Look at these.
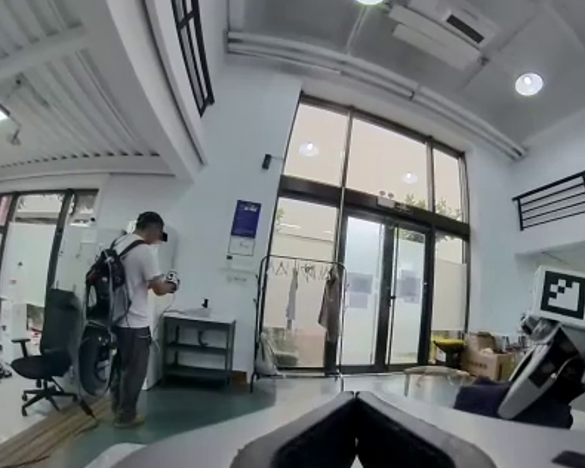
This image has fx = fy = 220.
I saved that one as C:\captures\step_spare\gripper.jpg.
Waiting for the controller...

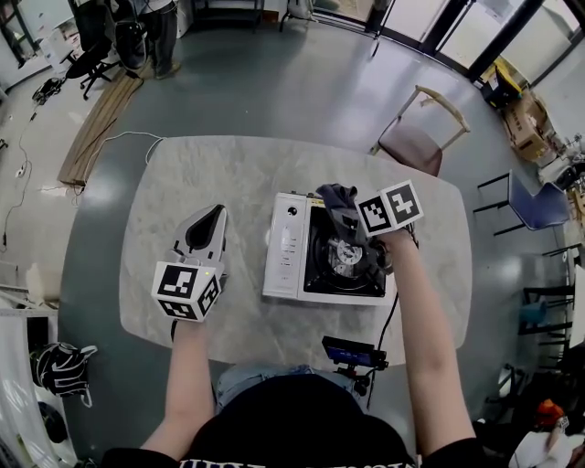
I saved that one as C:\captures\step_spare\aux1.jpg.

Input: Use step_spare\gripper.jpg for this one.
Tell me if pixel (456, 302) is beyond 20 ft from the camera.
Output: Nope.
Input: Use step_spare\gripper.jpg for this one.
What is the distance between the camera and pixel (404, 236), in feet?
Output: Approx. 10.5 ft.
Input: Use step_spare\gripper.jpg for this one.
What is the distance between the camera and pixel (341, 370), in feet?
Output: Approx. 8.5 ft.
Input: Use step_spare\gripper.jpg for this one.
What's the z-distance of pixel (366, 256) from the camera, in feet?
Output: Approx. 10.1 ft.
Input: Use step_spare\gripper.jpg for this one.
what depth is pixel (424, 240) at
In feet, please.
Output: Approx. 10.6 ft.
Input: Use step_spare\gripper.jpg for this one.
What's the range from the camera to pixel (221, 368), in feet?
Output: Approx. 7.3 ft.
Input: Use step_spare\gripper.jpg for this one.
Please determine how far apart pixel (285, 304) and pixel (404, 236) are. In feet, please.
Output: Approx. 6.9 ft.
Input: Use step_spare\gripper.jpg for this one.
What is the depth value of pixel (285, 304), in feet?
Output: Approx. 9.1 ft.
